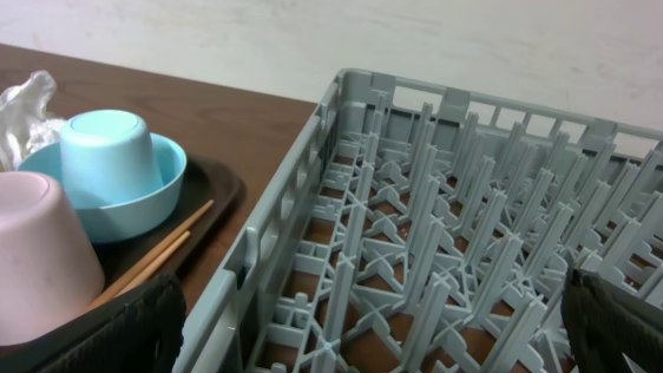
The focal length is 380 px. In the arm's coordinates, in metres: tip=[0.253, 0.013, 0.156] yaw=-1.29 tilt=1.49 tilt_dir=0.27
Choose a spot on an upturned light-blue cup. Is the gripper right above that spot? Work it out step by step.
Upturned light-blue cup: at (103, 155)
Going straight down, the gripper lands: below the image
Gap right in the image ≈ -0.177 m
Gap up in the image ≈ 0.171 m
Image right, in the arm's axes = (cos(yaw), sin(yaw)) = (cos(-1.29), sin(-1.29)) = (0.277, -0.961)
Image up, in the arm's axes = (-sin(yaw), cos(yaw)) = (0.961, 0.277)
Move = gap right * image right + gap up * image up = -0.177 * (0.277, -0.961) + 0.171 * (0.961, 0.277) = (0.115, 0.217) m
Target = tip + move = (0.253, 0.013) + (0.115, 0.217) = (0.368, 0.230) m
Distance to move = sqrt(0.115^2 + 0.217^2) = 0.246 m
Lined up (within 0.02 m)? 0.246 >= 0.02, so no
